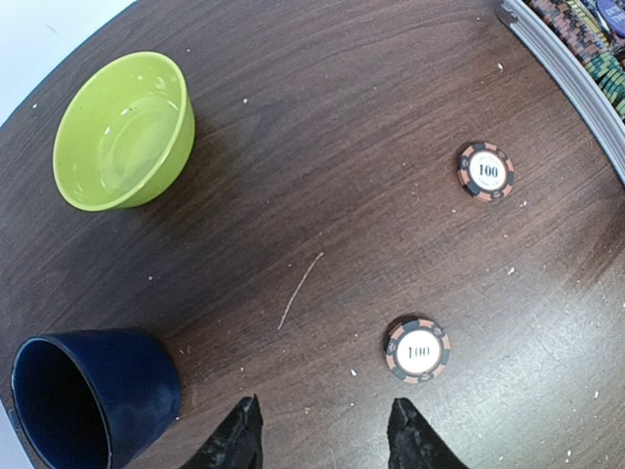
1. For this image, determine the depth of point [187, 24].
1. 9.3 in
2. 16.6 in
3. 29.8 in
4. 5.2 in
1
2. For this image, determine the depth of point [271, 130].
1. 1.8 in
2. 3.9 in
3. 8.5 in
3
3. For this image, determine the depth of point [99, 450].
1. 28.3 in
2. 6.0 in
3. 10.1 in
4. 16.9 in
2
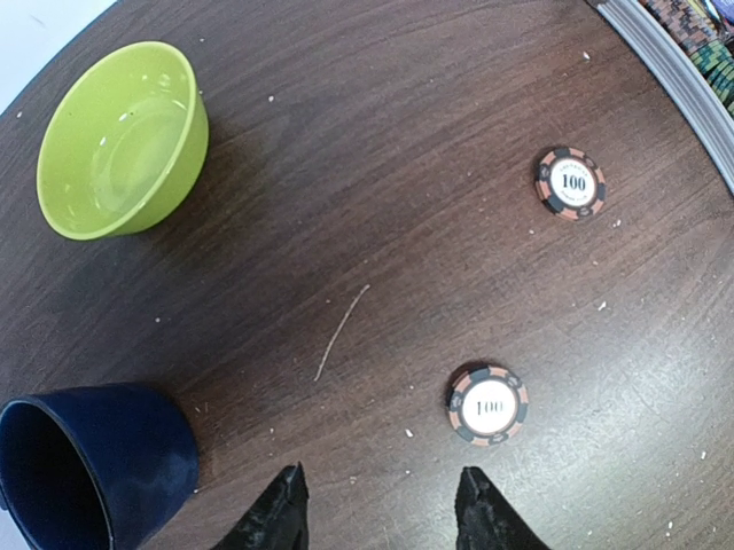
4. For this image, determine the depth of point [296, 80].
1. 8.0 in
2. 4.4 in
1
5. For this image, determine the depth of point [708, 376].
1. 1.7 in
2. 6.8 in
3. 3.4 in
4. 13.7 in
2
6. For this image, determine the depth of point [392, 104].
1. 4.6 in
2. 1.6 in
3. 7.8 in
4. 2.7 in
3
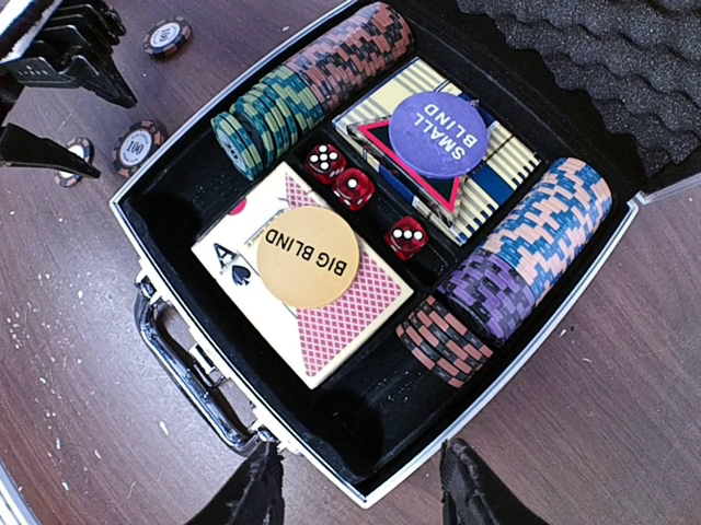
7. For this image, determine the depth of point [81, 279].
1. 4.1 in
2. 7.9 in
2
8. For this image, determine the depth of point [624, 302].
1. 7.2 in
2. 3.6 in
1
9. For this image, determine the depth of point [226, 491].
1. 2.5 in
2. 3.6 in
3. 1.3 in
4. 1.8 in
1
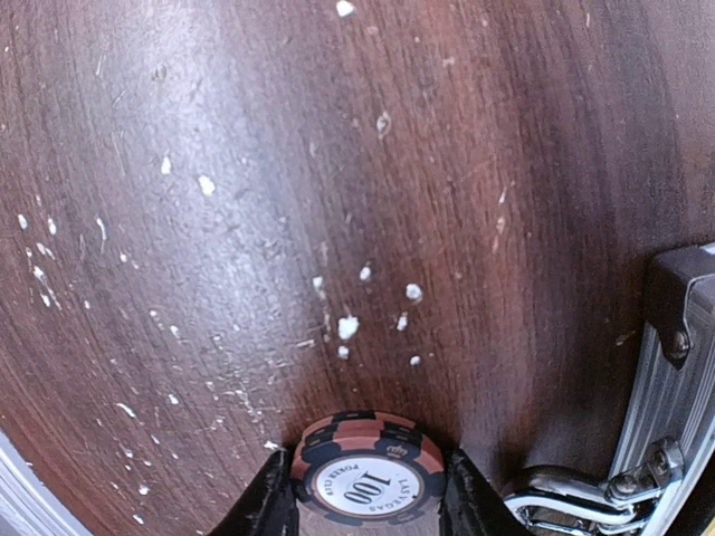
10. For this image, determine the depth of point [568, 345].
1. 1.5 in
2. 0.8 in
3. 3.0 in
3
11. For this image, determine the depth of point [540, 286].
1. 0.8 in
2. 1.8 in
3. 1.2 in
4. 2.8 in
4
12. For this image, determine the depth of point [49, 245].
1. 6.8 in
2. 2.9 in
3. 4.5 in
2
